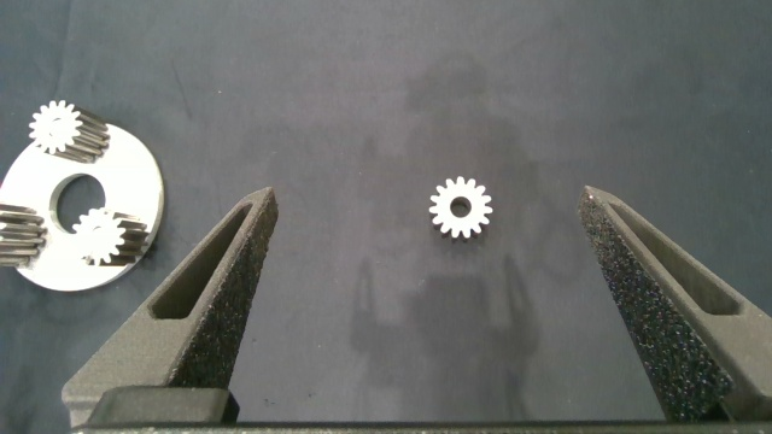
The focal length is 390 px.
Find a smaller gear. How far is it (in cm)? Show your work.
Location: (460, 210)
Opposite edges: (436, 204), (492, 210)
Span in pixels = √((492 - 436)² + (210 - 204)²) = 56 px
Physical span ≈ 3.9 cm
Distance = focal length · physical span / span in pixels = 390 · 3.9 / 56 = 27.2 cm
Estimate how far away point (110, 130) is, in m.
0.322
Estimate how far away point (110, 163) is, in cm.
31.7
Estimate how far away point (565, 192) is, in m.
0.287
